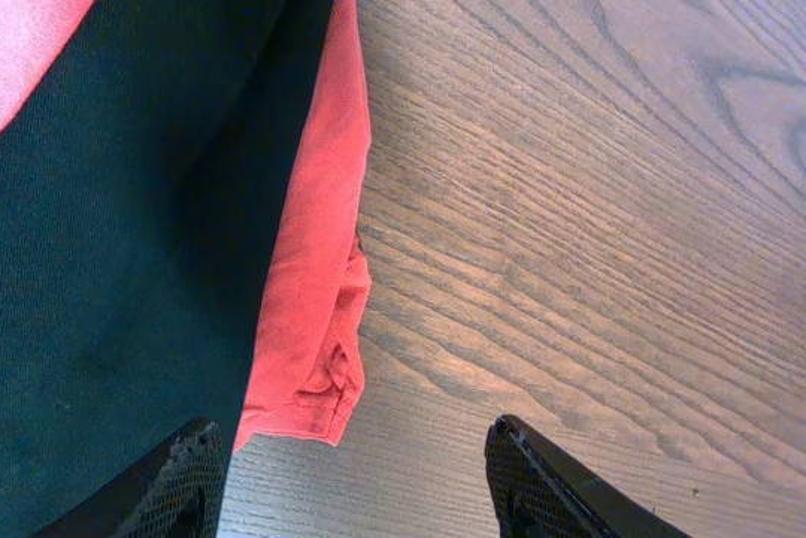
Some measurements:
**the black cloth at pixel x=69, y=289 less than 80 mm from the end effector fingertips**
No.

